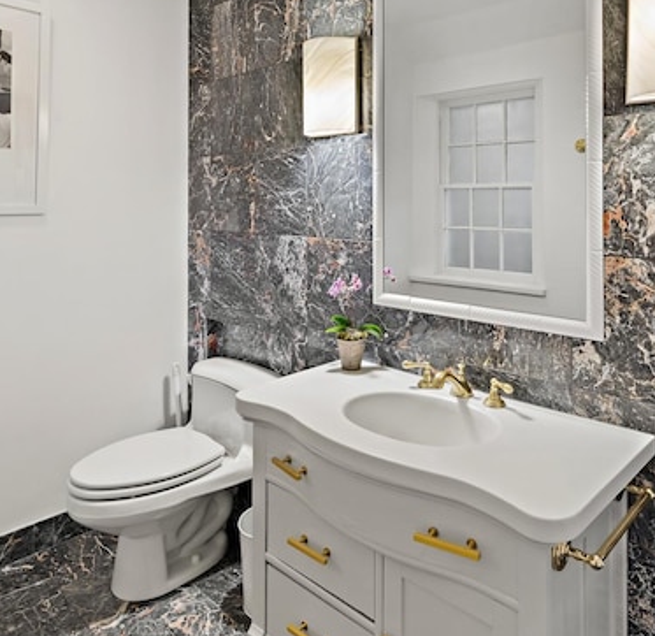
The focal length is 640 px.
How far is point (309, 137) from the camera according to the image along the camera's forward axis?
225cm

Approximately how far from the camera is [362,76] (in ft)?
6.62

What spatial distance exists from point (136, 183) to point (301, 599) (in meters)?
1.82

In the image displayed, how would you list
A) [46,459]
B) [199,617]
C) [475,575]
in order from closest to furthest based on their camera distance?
[475,575] → [199,617] → [46,459]

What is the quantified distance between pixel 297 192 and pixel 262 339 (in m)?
0.60

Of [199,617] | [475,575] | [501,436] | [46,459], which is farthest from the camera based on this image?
[46,459]

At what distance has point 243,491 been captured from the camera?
2608 mm

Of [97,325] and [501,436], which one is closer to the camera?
[501,436]

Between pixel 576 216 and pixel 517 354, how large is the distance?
1.28 ft

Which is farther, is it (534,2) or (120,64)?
(120,64)

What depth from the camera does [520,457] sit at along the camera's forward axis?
4.29ft

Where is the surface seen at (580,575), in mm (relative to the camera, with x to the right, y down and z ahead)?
(497, 502, 1241)

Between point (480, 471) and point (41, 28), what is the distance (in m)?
2.21

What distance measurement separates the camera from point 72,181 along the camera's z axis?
2.54m

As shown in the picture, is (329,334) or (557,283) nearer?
(557,283)

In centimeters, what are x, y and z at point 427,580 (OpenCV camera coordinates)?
(21, 53, 131)

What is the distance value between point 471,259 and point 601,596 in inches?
34.8

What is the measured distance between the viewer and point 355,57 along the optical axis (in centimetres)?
199

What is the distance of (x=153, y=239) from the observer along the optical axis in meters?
2.80

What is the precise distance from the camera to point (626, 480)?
1257 mm

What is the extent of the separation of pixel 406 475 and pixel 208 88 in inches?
80.5

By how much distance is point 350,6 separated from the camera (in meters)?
2.03

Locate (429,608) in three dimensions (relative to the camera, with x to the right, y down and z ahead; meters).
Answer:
(0.21, 0.59, 1.32)
